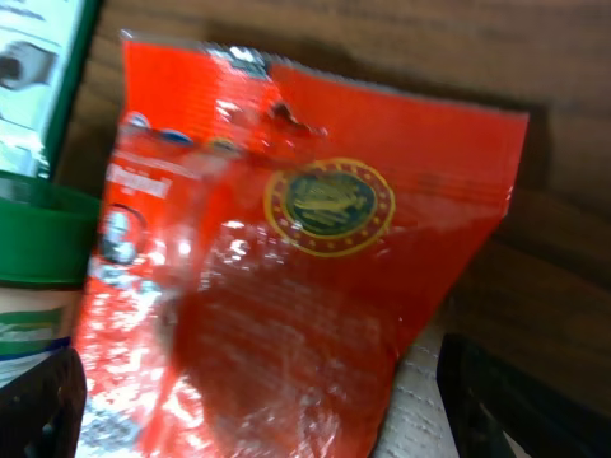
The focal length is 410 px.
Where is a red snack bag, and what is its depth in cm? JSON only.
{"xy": [309, 186], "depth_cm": 9.9}
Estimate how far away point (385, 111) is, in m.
0.10
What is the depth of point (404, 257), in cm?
8.9
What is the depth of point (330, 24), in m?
0.13
